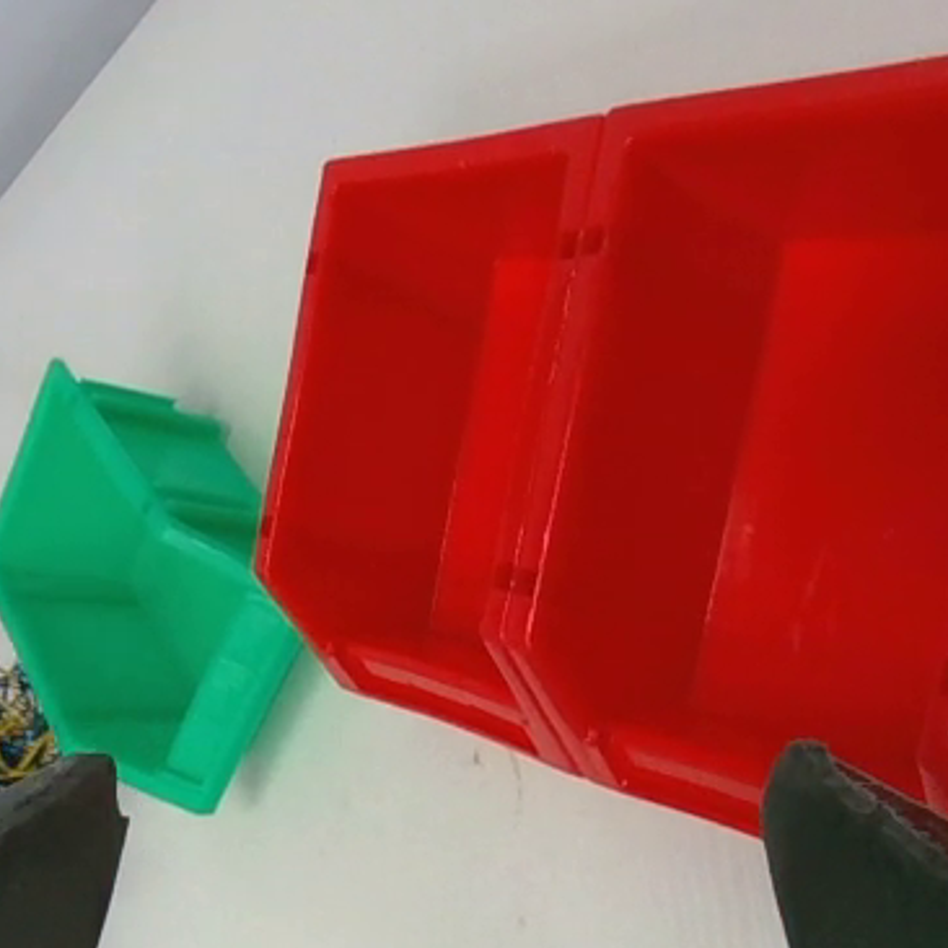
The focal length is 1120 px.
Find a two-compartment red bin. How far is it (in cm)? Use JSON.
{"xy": [718, 330], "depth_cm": 31.3}
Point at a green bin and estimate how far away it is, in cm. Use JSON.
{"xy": [154, 635], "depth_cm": 55.8}
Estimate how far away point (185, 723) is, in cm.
46.9
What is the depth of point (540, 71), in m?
0.413
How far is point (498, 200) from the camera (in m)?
0.343
